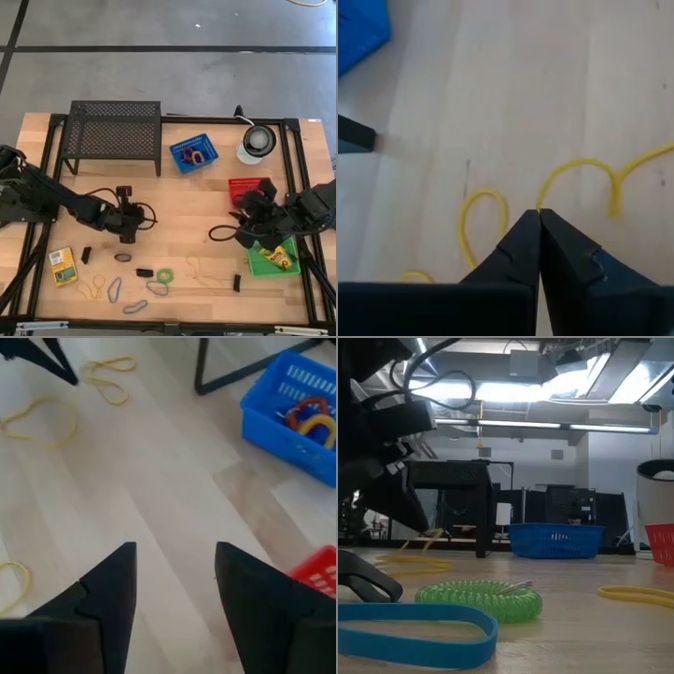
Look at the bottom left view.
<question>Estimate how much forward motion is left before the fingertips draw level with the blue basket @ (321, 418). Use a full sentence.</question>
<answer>The axial distance from the jaws to the blue basket @ (321, 418) is 0.255 m.</answer>
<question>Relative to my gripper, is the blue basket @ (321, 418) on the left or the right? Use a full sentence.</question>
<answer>In the photo, the blue basket @ (321, 418) is found to the right of the gripper.</answer>
